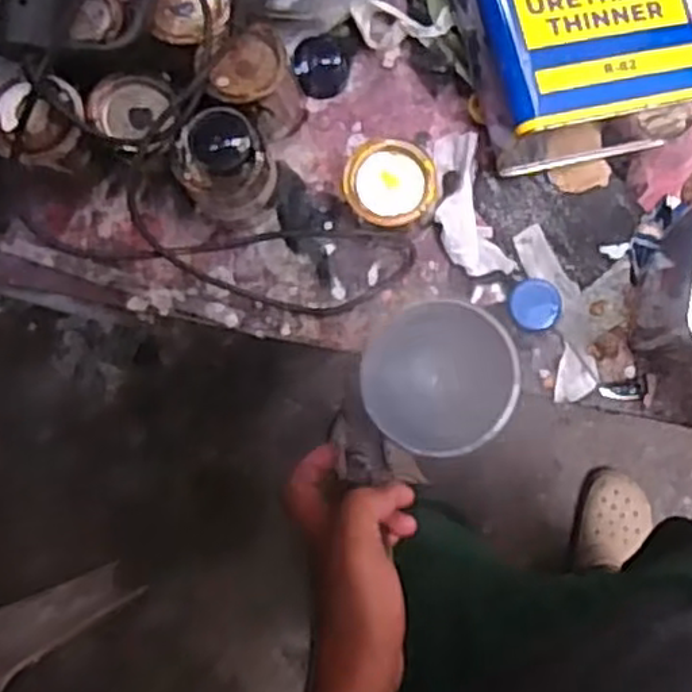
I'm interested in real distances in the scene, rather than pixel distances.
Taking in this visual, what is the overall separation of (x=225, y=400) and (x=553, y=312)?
2.826 ft

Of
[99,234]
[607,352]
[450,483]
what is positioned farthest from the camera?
[450,483]

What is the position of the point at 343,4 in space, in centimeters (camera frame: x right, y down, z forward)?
(0.2, -30.5, 77.7)

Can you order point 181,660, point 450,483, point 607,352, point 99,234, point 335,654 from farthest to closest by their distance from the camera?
1. point 181,660
2. point 450,483
3. point 99,234
4. point 607,352
5. point 335,654

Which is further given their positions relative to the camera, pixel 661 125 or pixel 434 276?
pixel 434 276

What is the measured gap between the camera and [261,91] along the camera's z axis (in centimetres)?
71.3

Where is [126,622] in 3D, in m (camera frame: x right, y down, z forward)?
(-0.344, 0.451, 1.524)

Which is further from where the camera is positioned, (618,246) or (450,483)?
(450,483)

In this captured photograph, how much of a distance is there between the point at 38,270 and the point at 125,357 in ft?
2.45

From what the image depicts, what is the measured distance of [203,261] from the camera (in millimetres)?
770

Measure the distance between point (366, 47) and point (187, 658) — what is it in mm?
1101

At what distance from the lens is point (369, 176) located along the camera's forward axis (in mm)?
689

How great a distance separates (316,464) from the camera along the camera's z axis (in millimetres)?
544

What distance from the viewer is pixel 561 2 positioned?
617 mm

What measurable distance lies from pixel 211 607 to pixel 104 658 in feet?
0.65

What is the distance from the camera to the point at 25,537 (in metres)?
1.59

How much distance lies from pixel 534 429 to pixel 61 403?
789mm

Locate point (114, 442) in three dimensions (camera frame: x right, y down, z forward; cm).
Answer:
(-37.8, 16.2, 157.8)

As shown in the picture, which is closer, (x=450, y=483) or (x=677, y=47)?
(x=677, y=47)

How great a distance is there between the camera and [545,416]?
52.59 inches

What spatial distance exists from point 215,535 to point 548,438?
566 millimetres

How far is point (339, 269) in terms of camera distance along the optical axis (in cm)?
75.6

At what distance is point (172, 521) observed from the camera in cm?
147.1
